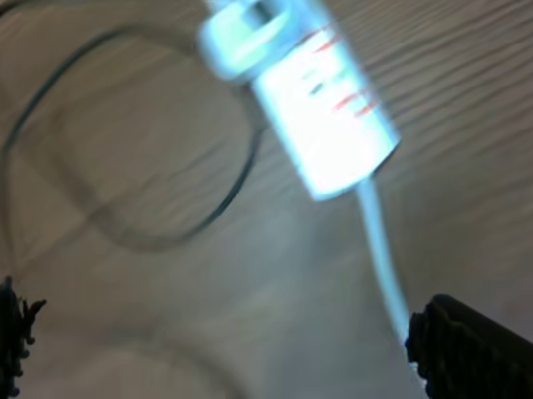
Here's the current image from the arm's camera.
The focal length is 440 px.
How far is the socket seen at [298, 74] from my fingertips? 9.9 inches
